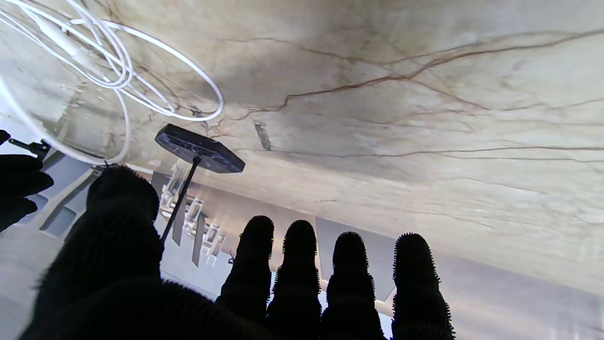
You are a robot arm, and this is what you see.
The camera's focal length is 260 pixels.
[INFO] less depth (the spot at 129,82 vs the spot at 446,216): The spot at 129,82.
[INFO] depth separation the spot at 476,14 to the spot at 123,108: 7.1 inches.
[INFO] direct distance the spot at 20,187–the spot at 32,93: 7.4 inches.
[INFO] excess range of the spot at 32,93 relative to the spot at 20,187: 4.3 inches.
